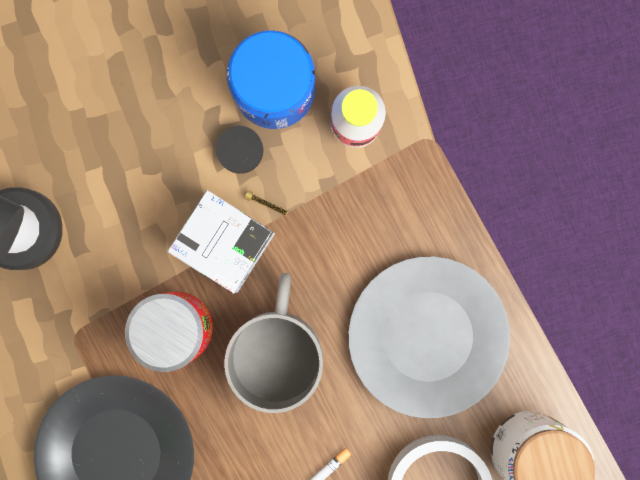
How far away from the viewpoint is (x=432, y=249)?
1.36m

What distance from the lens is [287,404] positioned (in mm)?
1301

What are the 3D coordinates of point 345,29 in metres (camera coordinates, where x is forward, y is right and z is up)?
(1.363, 0.024, 0.195)

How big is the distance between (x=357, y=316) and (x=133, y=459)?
9.64 inches

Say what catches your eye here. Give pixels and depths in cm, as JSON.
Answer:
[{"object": "bottle", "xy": [357, 116], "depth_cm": 123.2}, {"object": "can", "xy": [168, 331], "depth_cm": 123.5}]

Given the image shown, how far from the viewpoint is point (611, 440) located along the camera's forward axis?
2156 mm

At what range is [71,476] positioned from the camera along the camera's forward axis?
1348 mm

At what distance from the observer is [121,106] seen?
136.2 cm

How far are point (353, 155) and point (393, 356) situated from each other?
0.19 meters

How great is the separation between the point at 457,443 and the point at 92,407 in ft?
1.10

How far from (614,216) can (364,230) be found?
2.936 ft

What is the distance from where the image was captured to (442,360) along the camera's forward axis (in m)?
1.35

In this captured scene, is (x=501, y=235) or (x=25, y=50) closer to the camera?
(x=25, y=50)

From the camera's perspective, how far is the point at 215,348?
135.7cm

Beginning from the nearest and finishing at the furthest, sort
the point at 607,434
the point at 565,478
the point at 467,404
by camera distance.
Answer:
the point at 565,478
the point at 467,404
the point at 607,434

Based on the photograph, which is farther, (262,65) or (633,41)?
(633,41)

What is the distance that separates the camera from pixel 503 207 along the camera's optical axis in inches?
85.16

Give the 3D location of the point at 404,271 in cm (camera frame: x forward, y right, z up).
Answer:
(134.4, 7.7, -2.9)
